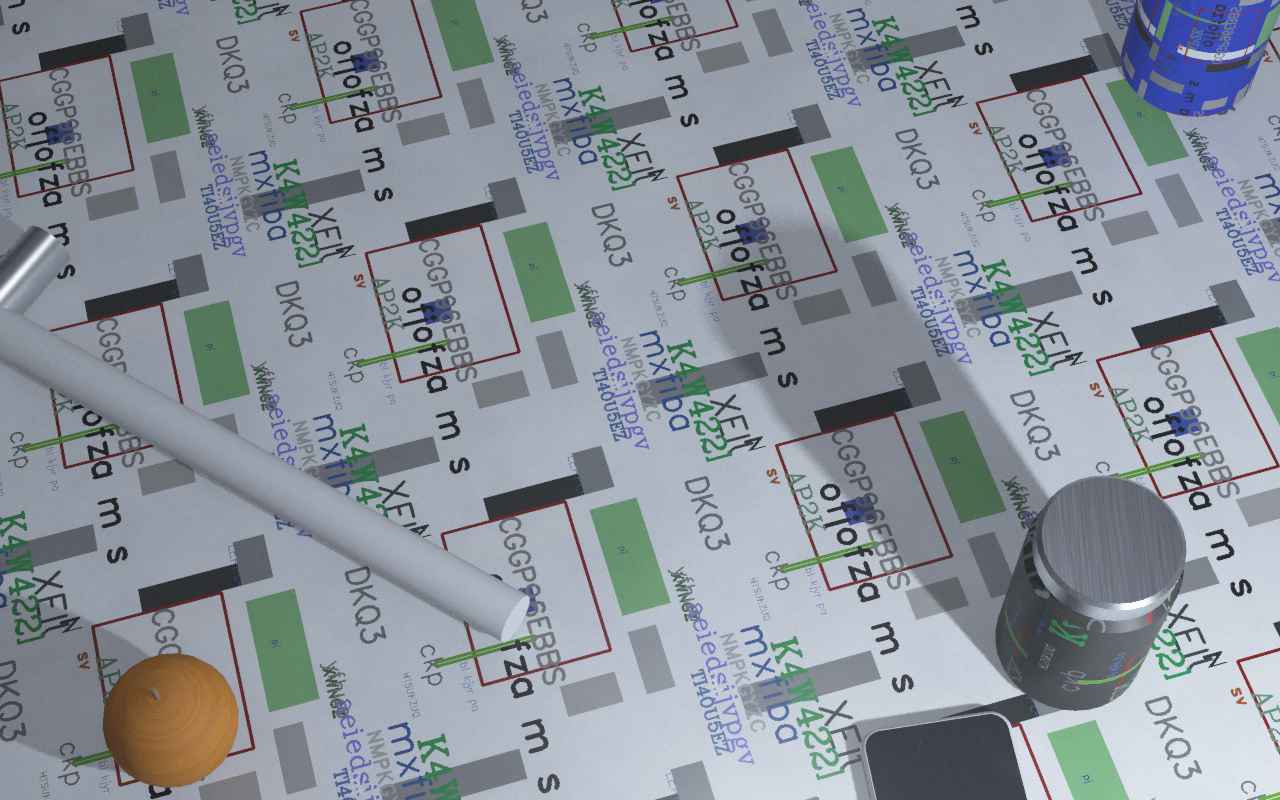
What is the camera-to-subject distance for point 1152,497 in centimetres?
88.2

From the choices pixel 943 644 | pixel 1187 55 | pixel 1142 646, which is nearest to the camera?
pixel 1142 646

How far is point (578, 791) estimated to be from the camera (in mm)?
942

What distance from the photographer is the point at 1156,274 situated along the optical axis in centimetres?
107.5

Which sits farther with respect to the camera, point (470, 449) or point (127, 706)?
point (470, 449)

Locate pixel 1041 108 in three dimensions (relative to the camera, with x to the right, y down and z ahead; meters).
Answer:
(0.219, -0.159, 1.129)

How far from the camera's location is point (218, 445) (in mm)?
1004

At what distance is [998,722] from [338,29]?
53.4 cm

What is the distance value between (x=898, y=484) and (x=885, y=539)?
0.031 meters

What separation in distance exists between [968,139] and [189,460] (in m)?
0.447

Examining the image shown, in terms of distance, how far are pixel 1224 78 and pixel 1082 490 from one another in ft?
1.039

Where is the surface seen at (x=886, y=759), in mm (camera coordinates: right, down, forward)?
(112, 163, 938)

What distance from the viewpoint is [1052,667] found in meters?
0.918

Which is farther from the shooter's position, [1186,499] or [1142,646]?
[1186,499]

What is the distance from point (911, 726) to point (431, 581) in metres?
0.232

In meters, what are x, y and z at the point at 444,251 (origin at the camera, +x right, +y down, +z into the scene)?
(-0.103, -0.078, 1.088)

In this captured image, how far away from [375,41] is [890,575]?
426 millimetres

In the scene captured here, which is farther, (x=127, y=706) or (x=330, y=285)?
(x=330, y=285)

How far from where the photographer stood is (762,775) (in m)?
0.944

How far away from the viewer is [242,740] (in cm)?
95.6

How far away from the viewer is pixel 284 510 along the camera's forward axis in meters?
0.993

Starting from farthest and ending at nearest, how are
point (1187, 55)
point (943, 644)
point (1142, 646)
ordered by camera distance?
point (1187, 55) → point (943, 644) → point (1142, 646)

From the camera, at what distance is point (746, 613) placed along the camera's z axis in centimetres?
98.4
